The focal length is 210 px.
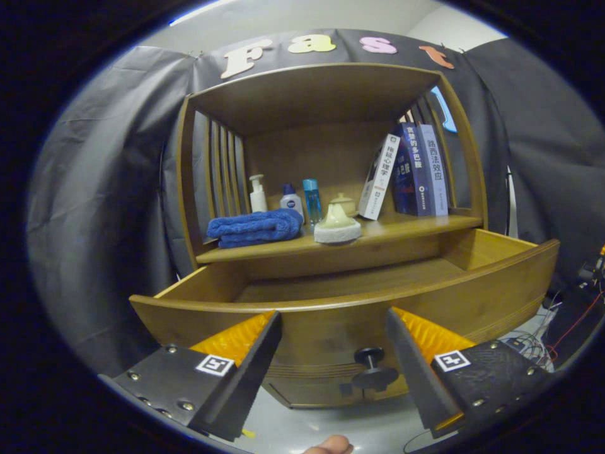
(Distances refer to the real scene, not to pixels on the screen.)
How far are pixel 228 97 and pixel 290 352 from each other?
0.522 metres

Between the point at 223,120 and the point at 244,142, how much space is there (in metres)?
0.175

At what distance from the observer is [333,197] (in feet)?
2.084

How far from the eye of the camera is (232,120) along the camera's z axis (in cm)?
47.5

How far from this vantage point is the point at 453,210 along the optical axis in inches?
14.23

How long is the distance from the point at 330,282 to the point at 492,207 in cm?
86.4

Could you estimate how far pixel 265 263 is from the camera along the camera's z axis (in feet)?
1.534

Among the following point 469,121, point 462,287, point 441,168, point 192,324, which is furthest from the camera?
point 469,121

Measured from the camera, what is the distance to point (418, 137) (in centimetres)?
38.8

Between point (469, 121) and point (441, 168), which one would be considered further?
point (469, 121)

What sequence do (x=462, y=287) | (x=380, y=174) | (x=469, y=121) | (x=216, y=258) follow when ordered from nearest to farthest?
(x=462, y=287), (x=216, y=258), (x=380, y=174), (x=469, y=121)

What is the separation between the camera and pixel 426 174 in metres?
0.396

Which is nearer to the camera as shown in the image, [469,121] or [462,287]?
[462,287]

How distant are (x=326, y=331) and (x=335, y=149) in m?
0.611

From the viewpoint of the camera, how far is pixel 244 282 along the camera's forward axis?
45.3 centimetres

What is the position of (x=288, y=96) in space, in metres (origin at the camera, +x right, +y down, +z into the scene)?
(-0.047, -0.355, 0.395)

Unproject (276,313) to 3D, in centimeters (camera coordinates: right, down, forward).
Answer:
(-2.1, 7.3, 14.0)

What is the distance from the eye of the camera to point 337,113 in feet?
1.708

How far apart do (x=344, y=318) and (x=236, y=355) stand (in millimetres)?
93

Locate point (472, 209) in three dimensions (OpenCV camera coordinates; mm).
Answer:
(317, -43, 291)

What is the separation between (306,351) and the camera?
150 millimetres

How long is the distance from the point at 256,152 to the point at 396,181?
1.494ft

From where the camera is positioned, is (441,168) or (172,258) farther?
(172,258)
